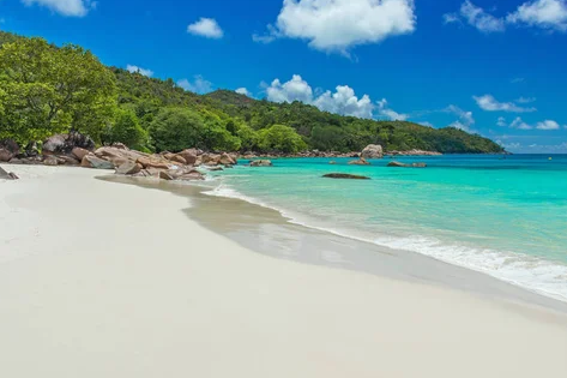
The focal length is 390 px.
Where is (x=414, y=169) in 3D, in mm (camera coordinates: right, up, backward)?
(16613, 2505, -50895)

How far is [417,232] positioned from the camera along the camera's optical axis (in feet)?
30.4

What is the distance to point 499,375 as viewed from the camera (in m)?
2.95

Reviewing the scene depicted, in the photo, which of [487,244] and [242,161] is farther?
[242,161]

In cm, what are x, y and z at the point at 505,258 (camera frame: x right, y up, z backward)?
(384, -120, -708)

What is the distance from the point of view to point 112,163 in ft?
90.0

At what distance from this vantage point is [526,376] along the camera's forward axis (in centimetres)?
297

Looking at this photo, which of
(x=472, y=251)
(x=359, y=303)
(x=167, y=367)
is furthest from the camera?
(x=472, y=251)

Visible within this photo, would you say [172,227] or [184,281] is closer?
[184,281]

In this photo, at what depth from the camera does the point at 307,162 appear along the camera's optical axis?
6690 cm

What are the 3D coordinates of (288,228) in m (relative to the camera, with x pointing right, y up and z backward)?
(0.10, -0.88, -8.82)

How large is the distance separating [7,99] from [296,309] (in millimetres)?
27108

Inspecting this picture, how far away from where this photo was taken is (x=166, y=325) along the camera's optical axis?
3.25 metres

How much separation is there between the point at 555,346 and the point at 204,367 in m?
2.99

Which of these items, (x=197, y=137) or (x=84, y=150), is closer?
(x=84, y=150)

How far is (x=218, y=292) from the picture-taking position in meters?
4.14

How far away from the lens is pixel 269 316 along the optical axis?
3.64m

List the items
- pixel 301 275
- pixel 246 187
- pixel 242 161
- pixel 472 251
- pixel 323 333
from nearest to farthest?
pixel 323 333, pixel 301 275, pixel 472 251, pixel 246 187, pixel 242 161

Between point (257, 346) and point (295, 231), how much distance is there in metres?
5.54

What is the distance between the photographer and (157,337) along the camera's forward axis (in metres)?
3.03

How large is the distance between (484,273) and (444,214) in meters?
6.71

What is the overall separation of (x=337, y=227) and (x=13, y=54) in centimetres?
2938

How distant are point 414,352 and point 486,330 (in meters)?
1.01
